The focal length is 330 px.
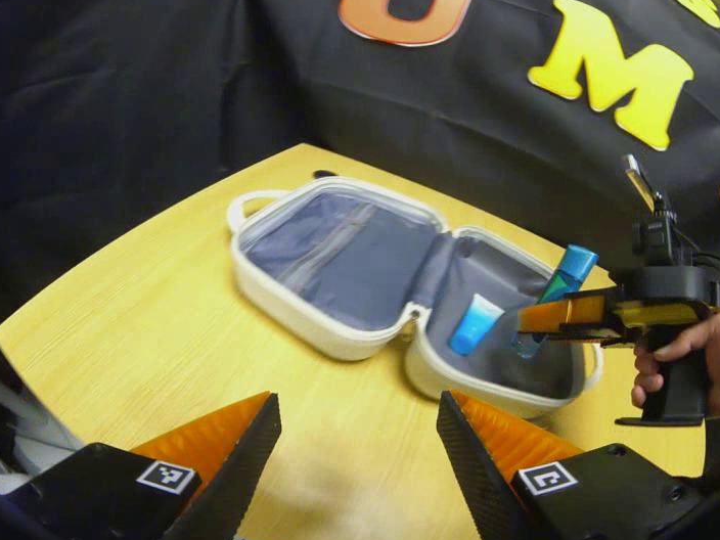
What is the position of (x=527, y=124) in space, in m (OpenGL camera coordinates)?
(0.327, 0.324, -0.516)

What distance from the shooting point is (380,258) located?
375mm

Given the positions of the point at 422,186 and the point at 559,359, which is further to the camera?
the point at 422,186

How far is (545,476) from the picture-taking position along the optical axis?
0.06 metres

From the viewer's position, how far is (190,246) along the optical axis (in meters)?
0.36

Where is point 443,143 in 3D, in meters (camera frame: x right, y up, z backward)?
(0.172, 0.297, -0.611)

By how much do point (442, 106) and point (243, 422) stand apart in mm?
665

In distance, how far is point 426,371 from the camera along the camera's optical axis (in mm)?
254

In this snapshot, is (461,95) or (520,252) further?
(461,95)

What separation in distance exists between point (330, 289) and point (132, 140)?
61.7 centimetres

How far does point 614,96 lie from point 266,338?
29.52 inches

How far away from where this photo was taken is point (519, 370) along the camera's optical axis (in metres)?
0.33

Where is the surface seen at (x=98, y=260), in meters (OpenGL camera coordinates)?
(-0.310, 0.011, -0.292)

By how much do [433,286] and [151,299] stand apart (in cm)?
29.2

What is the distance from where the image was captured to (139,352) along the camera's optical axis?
239 mm

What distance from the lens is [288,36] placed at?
1.731 ft

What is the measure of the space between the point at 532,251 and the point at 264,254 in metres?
0.53

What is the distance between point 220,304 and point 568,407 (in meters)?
0.44

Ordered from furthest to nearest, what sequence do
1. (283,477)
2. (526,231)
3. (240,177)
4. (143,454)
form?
(526,231)
(240,177)
(283,477)
(143,454)

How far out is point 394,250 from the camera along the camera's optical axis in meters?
0.40

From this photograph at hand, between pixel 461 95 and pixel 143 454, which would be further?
pixel 461 95

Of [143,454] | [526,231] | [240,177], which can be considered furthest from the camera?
[526,231]

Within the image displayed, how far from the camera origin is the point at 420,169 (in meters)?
0.67
